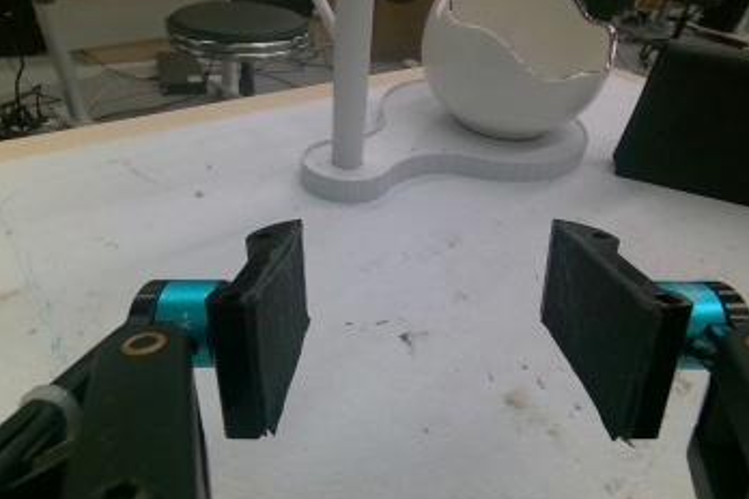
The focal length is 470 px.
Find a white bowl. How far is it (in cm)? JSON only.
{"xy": [487, 37], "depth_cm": 28.6}
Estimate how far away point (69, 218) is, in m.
0.248
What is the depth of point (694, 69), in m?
0.308
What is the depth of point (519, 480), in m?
0.161
